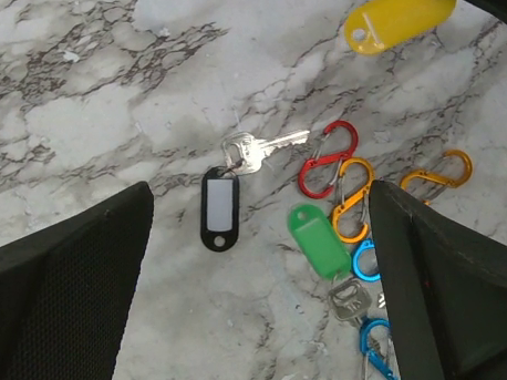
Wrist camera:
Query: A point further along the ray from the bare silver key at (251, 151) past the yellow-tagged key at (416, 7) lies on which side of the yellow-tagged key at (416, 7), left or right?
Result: Right
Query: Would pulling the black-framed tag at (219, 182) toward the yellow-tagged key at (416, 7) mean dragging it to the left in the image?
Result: No
